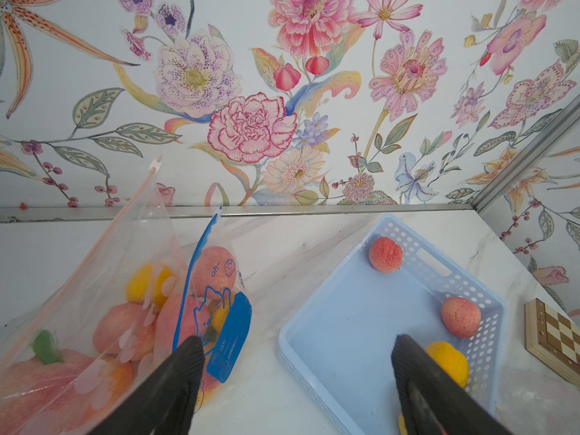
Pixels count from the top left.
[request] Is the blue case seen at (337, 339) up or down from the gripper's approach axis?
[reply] down
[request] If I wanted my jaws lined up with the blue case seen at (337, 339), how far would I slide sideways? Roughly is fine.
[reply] 6cm to the right
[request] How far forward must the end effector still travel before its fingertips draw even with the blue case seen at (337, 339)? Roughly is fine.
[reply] about 20cm
